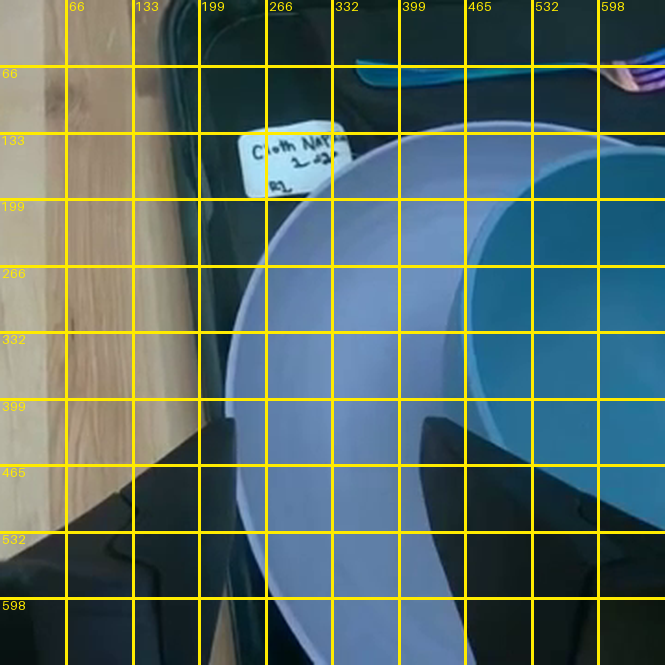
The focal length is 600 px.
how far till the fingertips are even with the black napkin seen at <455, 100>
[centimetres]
22.5 centimetres
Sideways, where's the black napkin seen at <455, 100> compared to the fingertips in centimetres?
8.0 centimetres right
